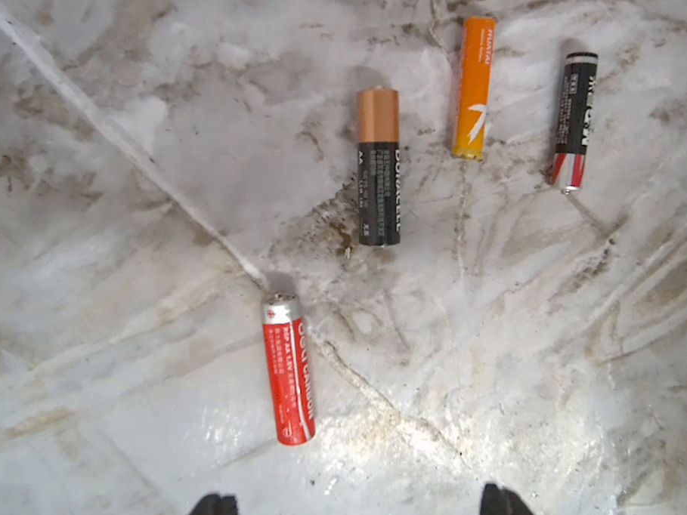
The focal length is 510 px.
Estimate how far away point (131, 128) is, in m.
0.177
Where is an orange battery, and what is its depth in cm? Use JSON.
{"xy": [479, 27], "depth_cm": 16.6}
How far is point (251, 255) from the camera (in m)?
0.182
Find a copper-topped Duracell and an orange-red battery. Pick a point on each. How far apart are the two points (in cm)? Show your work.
Copper-topped Duracell: at (379, 115), depth ≈ 16.6 cm
Orange-red battery: at (288, 360), depth ≈ 17.4 cm
Offset across the image ≈ 8.3 cm
Depth offset = 17.4 - 16.6 = 0.8 cm
Straight-line distance = √(offset across the image² + depth offset²) = √(8.3² + 0.8²) = 8.3 cm
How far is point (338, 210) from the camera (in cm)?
18.1
